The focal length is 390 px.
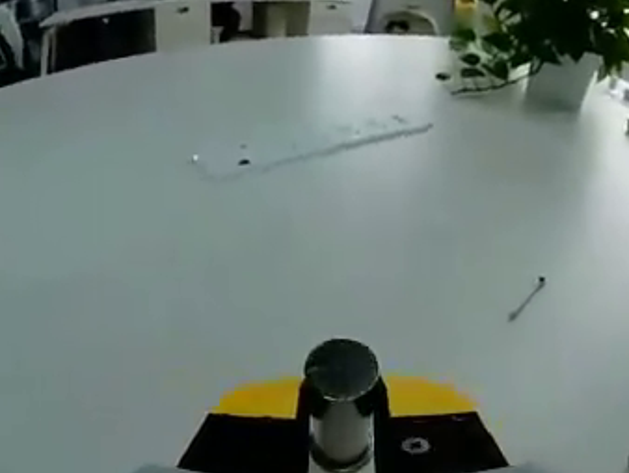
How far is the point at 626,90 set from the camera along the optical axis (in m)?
0.934

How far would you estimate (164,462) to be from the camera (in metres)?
0.145

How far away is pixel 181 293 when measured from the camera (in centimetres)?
22.8

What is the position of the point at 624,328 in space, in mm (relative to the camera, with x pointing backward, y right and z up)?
(-210, 216, -71)

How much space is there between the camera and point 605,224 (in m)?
0.316

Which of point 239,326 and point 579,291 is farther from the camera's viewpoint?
point 579,291

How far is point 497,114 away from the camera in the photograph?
1.797 ft

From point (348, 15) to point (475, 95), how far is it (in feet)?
9.166

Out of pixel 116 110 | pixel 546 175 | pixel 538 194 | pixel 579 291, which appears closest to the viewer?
pixel 579 291

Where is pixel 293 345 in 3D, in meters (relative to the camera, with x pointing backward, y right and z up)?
(-0.205, -0.012, -0.058)

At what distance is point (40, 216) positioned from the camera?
0.895ft

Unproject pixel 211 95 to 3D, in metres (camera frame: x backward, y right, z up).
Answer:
(-0.516, -0.147, 0.195)

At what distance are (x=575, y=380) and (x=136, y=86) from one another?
0.655 metres

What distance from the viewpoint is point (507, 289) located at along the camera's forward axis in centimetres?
24.4

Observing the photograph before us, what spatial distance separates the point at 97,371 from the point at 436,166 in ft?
1.128

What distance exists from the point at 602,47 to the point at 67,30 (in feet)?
13.128

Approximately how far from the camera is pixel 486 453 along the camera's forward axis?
0.068 meters

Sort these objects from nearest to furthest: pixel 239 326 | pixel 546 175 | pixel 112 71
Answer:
pixel 239 326, pixel 546 175, pixel 112 71

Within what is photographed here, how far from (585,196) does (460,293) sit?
24.6 centimetres

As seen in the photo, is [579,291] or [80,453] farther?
[579,291]

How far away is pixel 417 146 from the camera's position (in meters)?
0.421

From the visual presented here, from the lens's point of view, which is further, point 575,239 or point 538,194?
point 538,194

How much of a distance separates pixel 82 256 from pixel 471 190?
33.3 cm
